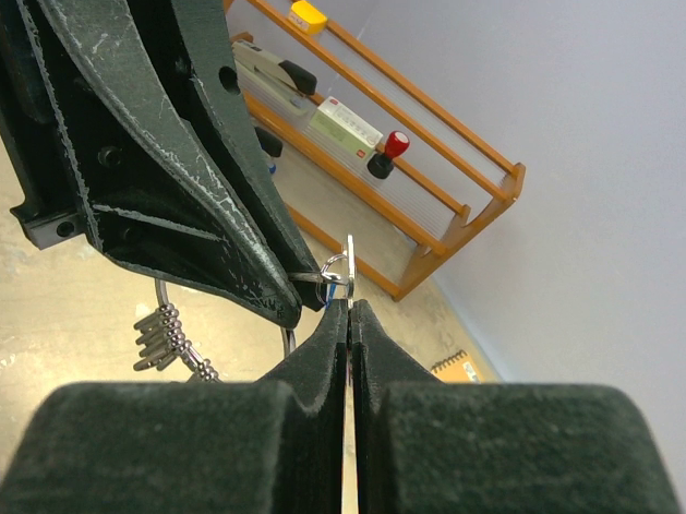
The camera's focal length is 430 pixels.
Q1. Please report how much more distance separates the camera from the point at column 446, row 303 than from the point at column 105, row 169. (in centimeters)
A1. 70.5 centimeters

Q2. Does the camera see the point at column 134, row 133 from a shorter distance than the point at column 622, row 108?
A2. yep

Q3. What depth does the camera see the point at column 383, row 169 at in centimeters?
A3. 70.1 centimeters

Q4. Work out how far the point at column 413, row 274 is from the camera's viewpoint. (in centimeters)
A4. 75.7 centimeters

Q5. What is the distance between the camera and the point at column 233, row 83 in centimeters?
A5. 14.5 centimeters

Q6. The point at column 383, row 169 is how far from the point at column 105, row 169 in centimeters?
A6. 58.8 centimeters

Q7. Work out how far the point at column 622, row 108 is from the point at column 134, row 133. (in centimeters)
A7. 68.9 centimeters

